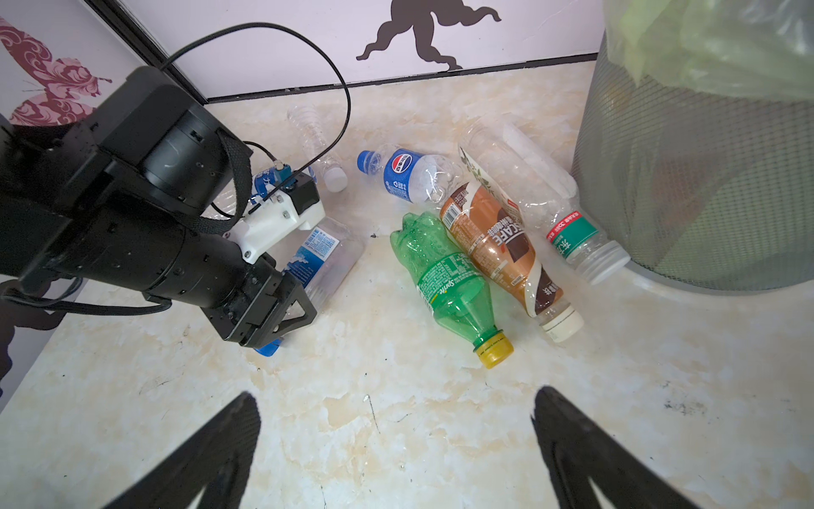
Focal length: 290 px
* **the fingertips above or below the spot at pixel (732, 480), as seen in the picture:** above
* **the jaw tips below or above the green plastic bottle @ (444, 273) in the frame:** below
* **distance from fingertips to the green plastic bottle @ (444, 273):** 0.179m
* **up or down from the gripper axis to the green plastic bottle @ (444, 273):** down
